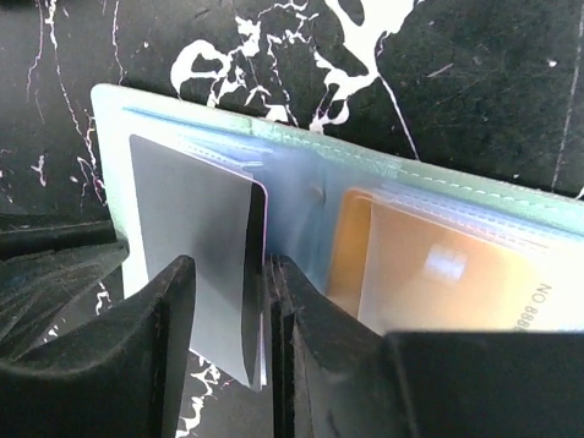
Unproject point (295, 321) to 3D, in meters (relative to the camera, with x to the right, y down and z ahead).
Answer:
(0.001, 0.019, 0.091)

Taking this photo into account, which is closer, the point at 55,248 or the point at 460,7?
the point at 460,7

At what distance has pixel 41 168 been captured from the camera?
192 mm

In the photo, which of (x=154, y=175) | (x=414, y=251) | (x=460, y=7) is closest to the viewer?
(x=460, y=7)

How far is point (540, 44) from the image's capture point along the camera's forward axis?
0.10 m

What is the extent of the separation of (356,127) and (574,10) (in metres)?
0.05

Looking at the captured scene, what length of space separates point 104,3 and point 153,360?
0.361ft

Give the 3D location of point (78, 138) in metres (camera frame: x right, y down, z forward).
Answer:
(-0.080, -0.030, 0.173)

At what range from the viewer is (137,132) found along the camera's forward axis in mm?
149

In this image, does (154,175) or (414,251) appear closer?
(414,251)

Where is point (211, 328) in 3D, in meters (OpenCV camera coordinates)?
(-0.029, 0.040, 0.173)

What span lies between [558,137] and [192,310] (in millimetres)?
110

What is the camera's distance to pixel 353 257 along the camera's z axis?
0.13m

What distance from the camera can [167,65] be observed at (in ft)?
0.46

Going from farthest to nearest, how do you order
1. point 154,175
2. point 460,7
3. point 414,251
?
point 154,175, point 414,251, point 460,7

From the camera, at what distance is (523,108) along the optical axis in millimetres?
106

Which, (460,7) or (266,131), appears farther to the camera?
(266,131)

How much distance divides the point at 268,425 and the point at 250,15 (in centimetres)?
16.2

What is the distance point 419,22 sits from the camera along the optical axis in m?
0.11

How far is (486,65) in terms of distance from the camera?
0.345 ft

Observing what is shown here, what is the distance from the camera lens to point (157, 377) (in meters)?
0.09

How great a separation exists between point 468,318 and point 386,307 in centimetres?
2.1
